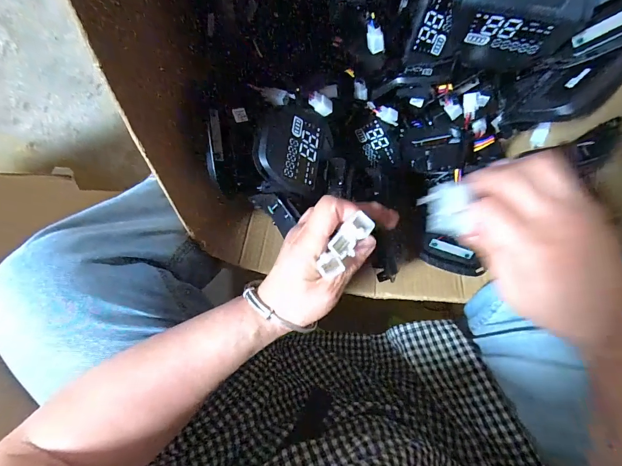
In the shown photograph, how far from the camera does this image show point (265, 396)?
1.163ft

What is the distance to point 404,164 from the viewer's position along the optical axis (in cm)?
47.8

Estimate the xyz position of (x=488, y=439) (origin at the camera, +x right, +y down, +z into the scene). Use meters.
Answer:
(0.168, 0.196, 0.324)

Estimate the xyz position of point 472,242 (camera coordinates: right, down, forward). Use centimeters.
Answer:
(10.8, 0.7, 22.8)

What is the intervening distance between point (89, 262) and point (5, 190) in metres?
0.120

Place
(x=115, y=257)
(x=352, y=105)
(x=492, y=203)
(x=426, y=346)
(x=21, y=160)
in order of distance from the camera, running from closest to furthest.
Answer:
(x=492, y=203)
(x=115, y=257)
(x=426, y=346)
(x=352, y=105)
(x=21, y=160)

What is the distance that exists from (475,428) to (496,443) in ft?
0.065

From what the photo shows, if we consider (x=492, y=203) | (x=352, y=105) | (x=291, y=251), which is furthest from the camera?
(x=352, y=105)

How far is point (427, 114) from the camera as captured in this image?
1.682ft

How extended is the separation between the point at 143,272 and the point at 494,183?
0.997 ft

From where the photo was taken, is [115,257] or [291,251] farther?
[115,257]

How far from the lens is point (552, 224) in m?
0.201

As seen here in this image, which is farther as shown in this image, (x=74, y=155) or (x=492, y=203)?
(x=74, y=155)

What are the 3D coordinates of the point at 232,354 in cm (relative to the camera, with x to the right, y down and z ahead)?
(-6.2, 9.6, 27.0)

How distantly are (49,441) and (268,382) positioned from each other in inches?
7.48

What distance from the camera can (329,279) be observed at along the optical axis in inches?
10.24

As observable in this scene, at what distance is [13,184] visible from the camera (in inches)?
12.85

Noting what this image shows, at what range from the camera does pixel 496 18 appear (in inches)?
13.27

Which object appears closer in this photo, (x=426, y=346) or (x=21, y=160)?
(x=426, y=346)

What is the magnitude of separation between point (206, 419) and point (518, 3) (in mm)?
489

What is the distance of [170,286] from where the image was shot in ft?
1.121

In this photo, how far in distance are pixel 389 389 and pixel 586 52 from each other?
0.404 metres

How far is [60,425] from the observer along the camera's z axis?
240 mm
